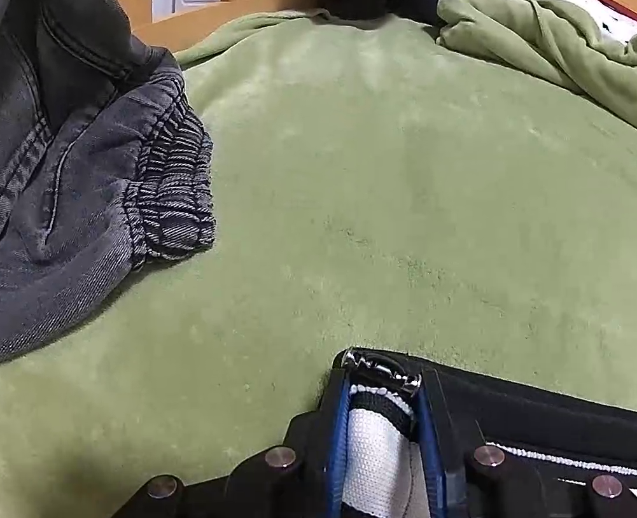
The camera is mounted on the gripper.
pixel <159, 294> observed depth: 16.3 centimeters.
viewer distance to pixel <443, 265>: 19.2 centimeters.
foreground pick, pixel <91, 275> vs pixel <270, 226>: Pixel <91, 275>.
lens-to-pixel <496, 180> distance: 25.8 centimeters.
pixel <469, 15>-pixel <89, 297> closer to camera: Pixel <89, 297>.
